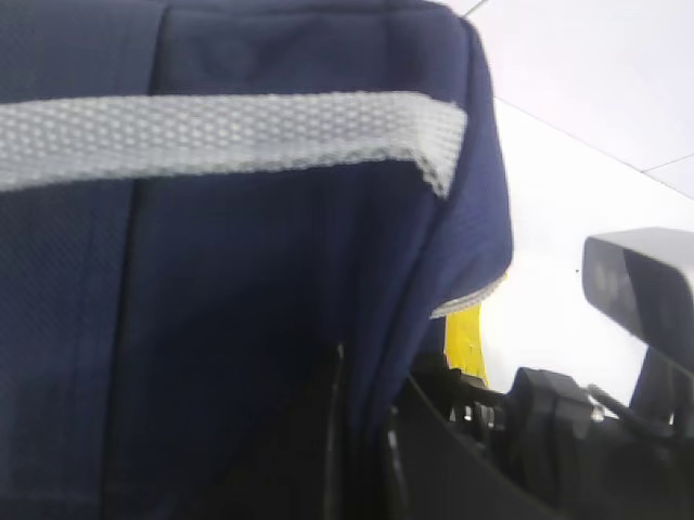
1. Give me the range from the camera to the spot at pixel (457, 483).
~0.068 m
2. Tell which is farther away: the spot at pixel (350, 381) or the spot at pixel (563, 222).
the spot at pixel (563, 222)
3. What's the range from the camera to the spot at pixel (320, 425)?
~0.083 m
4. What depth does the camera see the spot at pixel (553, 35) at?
~0.479 m
